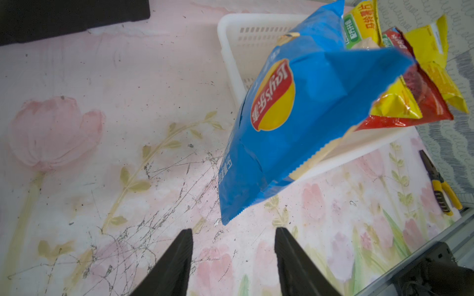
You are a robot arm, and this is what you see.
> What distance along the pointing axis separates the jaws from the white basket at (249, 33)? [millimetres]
286mm
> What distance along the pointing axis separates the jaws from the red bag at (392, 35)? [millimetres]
255mm
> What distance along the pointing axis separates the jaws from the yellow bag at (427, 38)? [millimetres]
266mm
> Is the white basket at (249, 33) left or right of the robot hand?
right
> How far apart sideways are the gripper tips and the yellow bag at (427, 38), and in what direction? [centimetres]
33.1cm to the right
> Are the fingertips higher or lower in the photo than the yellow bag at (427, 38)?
lower
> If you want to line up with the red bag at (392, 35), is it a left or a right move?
right
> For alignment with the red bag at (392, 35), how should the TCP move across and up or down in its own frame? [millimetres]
261mm to the right, 114mm up
